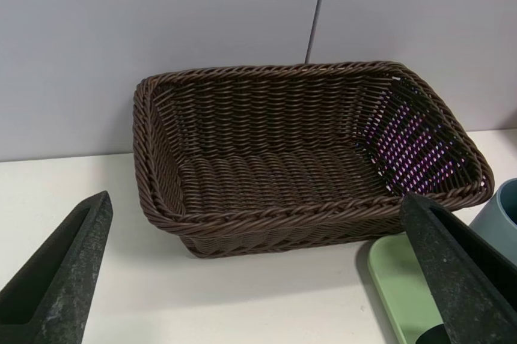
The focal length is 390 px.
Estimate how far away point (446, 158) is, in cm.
36.3
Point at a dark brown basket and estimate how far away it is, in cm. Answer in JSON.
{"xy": [302, 223], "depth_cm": 28.8}
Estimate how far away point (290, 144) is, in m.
0.460
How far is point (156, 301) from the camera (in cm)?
34.9
